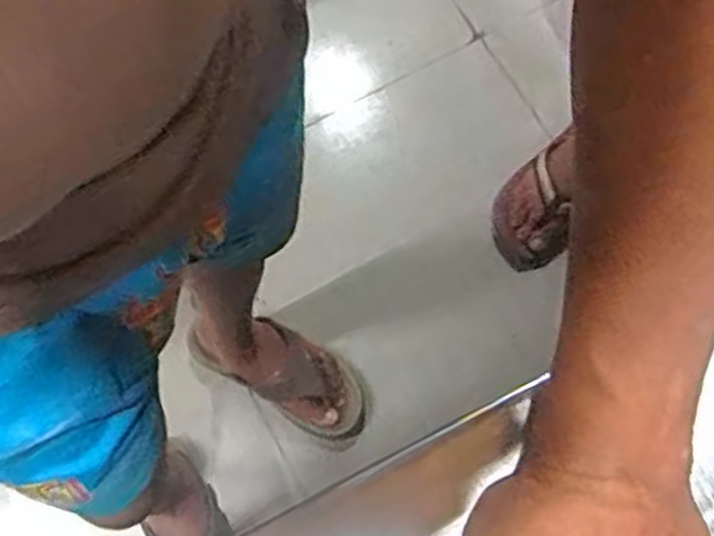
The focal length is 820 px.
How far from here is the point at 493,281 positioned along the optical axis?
4.000ft

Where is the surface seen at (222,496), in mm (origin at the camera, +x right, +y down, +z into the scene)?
(-184, 313, 1117)

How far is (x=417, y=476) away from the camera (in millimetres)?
341

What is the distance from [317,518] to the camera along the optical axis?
33.6 centimetres

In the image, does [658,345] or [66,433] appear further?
[66,433]

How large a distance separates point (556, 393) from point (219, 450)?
91.1cm

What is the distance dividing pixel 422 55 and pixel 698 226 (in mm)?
1182

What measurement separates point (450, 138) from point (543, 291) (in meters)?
0.302

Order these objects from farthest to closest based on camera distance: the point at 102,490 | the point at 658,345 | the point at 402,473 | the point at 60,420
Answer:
the point at 102,490 → the point at 60,420 → the point at 402,473 → the point at 658,345

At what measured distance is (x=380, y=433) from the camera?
115.1cm

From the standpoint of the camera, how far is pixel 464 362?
1179 mm

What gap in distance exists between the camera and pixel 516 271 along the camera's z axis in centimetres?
121.1

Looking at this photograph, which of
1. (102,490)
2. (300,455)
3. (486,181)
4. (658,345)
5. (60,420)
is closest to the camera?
(658,345)

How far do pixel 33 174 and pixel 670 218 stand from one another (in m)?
0.218

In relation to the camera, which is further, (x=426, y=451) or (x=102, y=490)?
(x=102, y=490)

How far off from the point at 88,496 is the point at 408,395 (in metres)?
0.620

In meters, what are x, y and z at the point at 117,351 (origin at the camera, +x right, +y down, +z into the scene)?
(-0.157, 0.056, 0.543)

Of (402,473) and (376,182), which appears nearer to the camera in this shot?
(402,473)

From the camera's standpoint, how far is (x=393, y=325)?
1.215 metres

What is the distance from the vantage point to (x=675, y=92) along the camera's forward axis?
224mm

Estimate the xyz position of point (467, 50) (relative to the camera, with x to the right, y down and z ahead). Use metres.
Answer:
(0.183, -0.356, 1.364)

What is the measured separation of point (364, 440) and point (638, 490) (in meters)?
0.887

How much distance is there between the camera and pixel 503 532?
295mm
